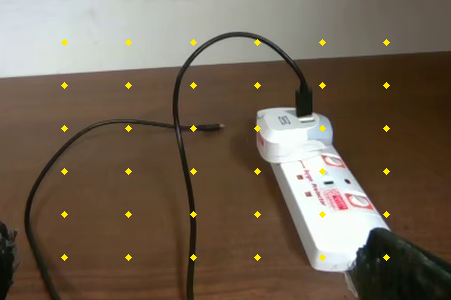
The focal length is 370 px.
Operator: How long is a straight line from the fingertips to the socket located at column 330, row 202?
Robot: Approx. 0.244 m.
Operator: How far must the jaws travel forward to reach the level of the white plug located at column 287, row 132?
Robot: Approx. 0.234 m.
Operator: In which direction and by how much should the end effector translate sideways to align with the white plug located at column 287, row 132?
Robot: Right 0.090 m.
